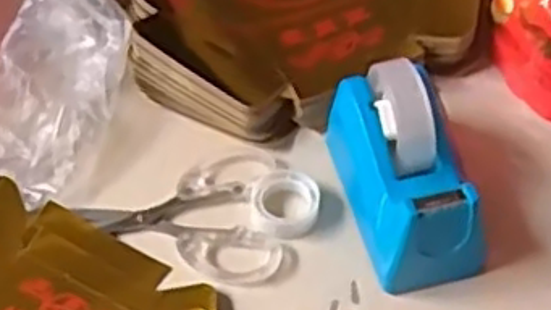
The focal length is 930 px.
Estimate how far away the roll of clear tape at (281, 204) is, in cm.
49.2
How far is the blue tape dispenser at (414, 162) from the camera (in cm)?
46.6
